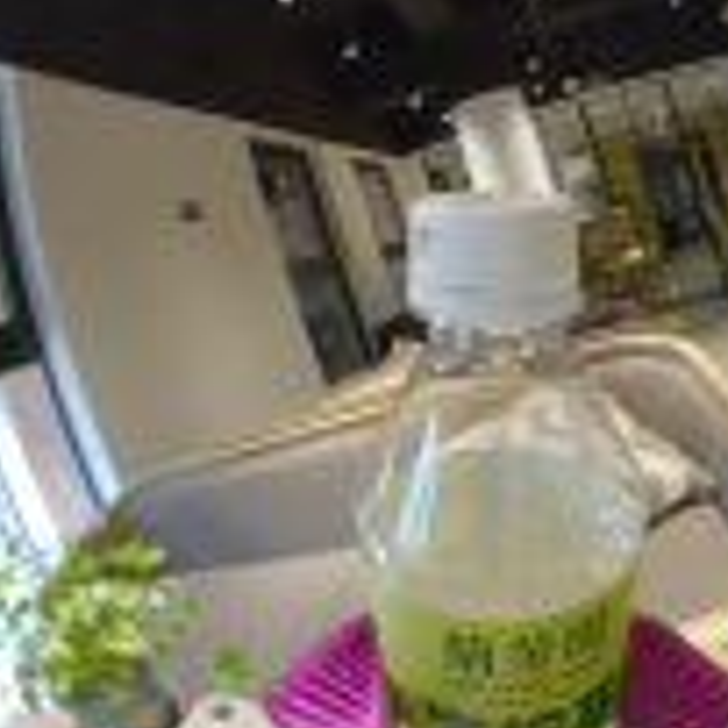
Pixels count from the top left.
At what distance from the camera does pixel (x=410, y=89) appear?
5.01 m

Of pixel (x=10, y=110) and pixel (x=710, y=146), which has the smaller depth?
pixel (x=10, y=110)

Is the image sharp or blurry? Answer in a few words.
Blurry and low resolution

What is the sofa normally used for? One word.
Sitting

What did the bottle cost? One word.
Unknown

